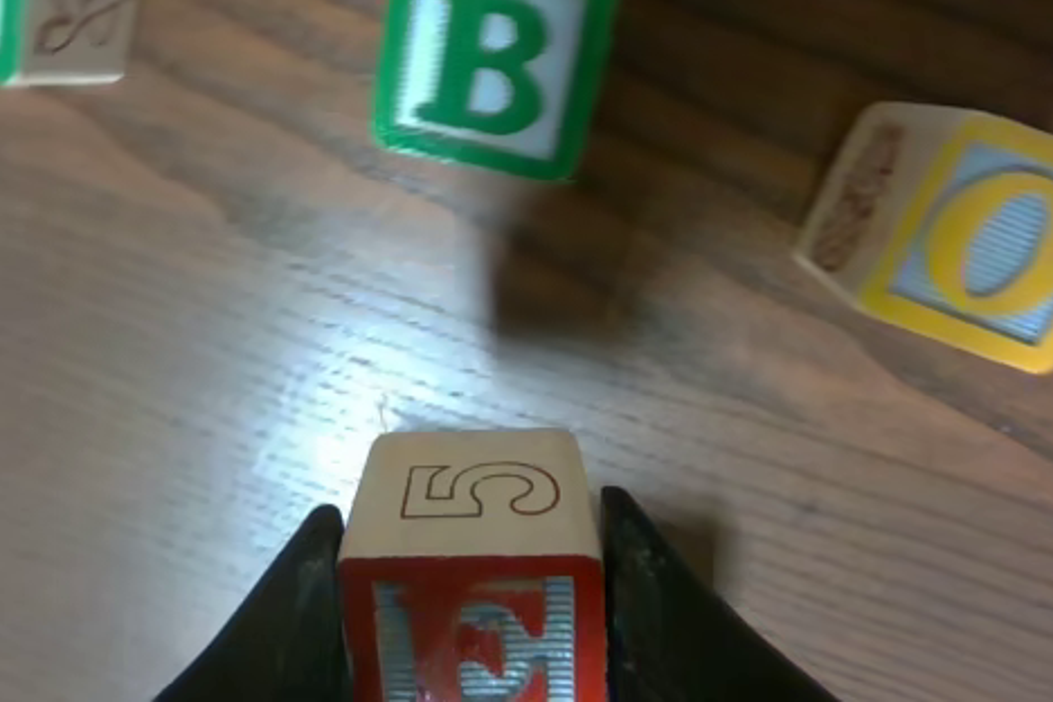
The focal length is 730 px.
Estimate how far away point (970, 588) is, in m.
0.14
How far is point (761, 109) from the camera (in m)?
0.12
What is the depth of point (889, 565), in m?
0.14
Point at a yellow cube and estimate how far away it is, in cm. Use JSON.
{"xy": [979, 228], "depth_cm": 9.6}
